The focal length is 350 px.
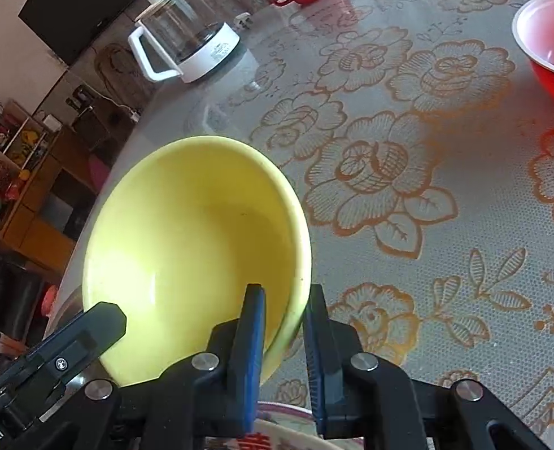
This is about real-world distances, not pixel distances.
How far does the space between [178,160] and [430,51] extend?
25.6cm

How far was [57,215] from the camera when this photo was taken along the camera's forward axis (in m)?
2.69

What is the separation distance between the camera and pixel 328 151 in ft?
0.91

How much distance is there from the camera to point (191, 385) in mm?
71

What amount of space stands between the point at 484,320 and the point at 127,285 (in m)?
0.18

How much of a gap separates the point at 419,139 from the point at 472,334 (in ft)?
0.47

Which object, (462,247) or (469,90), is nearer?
(462,247)

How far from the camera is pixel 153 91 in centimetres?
207.9

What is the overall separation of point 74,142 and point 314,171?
296.9 cm

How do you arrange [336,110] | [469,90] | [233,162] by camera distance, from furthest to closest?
[336,110] → [469,90] → [233,162]

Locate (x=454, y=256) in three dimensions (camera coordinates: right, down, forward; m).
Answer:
(0.097, 0.018, 0.172)

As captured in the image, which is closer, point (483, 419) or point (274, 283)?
point (483, 419)

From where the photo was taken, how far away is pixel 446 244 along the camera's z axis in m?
0.18

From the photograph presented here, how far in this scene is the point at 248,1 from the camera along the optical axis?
1537 mm

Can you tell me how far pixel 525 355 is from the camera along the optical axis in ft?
0.40

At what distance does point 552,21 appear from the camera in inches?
5.94

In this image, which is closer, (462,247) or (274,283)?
(274,283)

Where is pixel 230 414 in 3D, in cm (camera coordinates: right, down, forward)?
(-1.0, 4.0, 6.5)

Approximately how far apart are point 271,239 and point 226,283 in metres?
0.03

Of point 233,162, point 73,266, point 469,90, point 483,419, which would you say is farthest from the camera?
point 73,266

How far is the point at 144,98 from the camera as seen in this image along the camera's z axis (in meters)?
2.14

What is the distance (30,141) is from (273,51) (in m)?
3.12

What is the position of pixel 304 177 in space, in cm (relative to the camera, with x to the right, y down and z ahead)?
(2.2, -3.9, 27.8)
